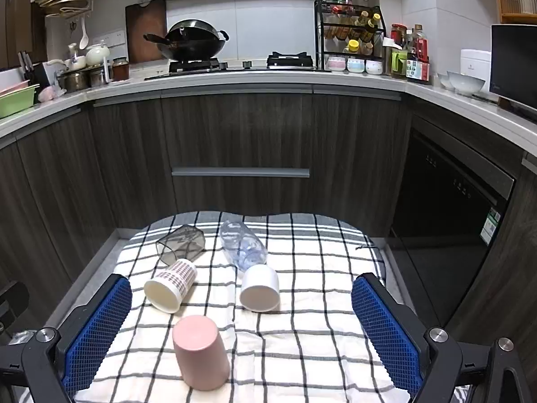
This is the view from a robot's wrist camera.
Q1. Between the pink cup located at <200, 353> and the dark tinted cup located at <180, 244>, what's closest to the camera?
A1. The pink cup

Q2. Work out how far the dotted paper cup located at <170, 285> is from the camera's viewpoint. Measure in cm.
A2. About 44.0 cm

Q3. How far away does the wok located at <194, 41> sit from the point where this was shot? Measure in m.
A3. About 1.076 m

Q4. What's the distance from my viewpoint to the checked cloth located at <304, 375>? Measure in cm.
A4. About 34.1 cm

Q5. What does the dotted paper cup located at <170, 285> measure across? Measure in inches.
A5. About 2.6 in

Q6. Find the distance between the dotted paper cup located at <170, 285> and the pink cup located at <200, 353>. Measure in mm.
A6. About 171 mm

